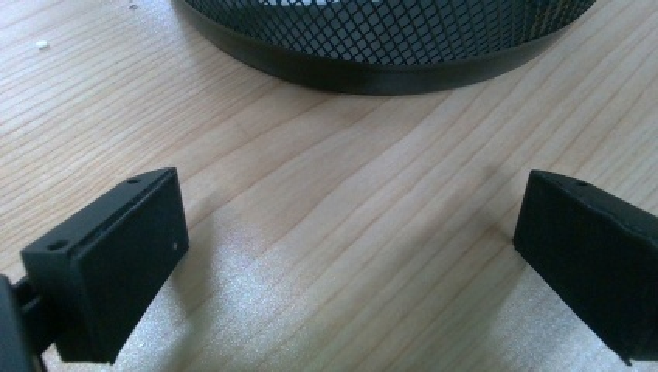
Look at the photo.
Depth comparison between point (444, 275) and point (548, 144): which is farther?
point (548, 144)
Estimate the distance that separates the tiny white crumb seen at (41, 44) and point (429, 228). (Unit: m)
0.199 m
What distance is point (256, 103) from the camera at (m)?
0.150 m
